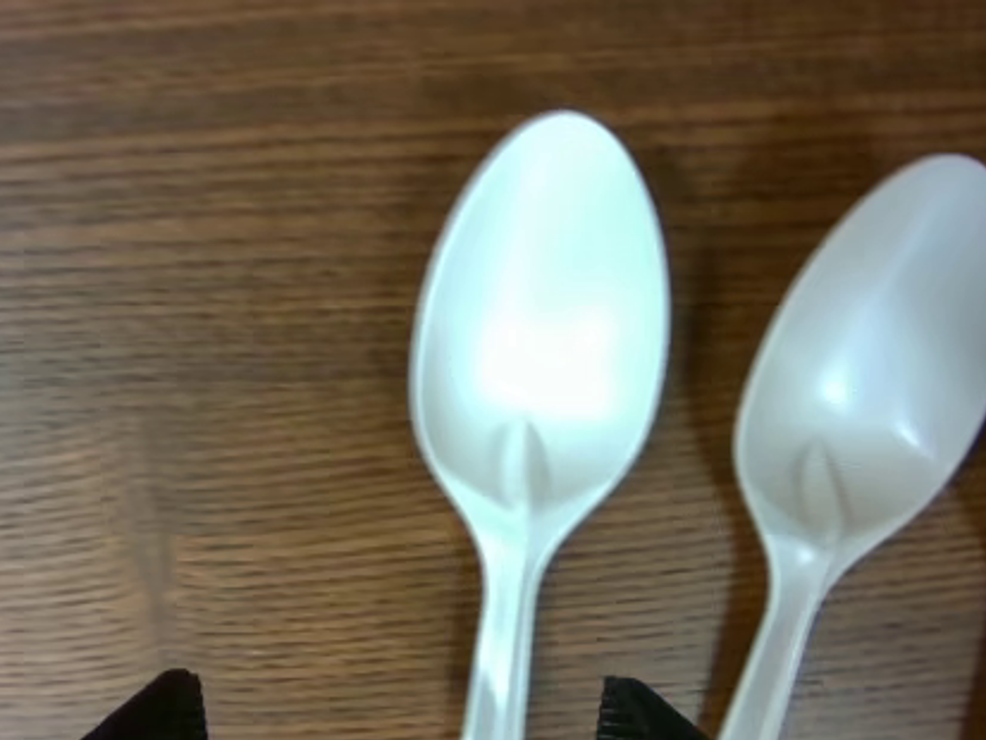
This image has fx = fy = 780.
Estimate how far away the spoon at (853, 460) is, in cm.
12.6
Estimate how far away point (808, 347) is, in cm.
11.8
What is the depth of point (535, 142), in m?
0.11
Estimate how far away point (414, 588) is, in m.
0.13
